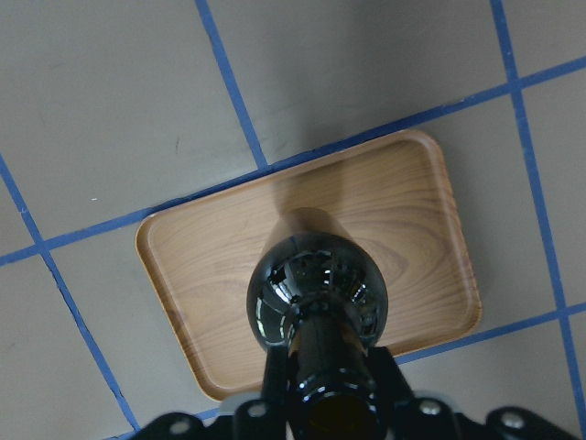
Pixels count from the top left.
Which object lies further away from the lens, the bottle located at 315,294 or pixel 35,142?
Pixel 35,142

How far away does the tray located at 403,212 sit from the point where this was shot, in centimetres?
41.7 cm

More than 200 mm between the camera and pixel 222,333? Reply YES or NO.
YES

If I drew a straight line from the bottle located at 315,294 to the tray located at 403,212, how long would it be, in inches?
9.8 in

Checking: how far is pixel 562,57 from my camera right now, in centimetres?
38.1 cm

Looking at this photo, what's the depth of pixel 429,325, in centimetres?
44.7 cm

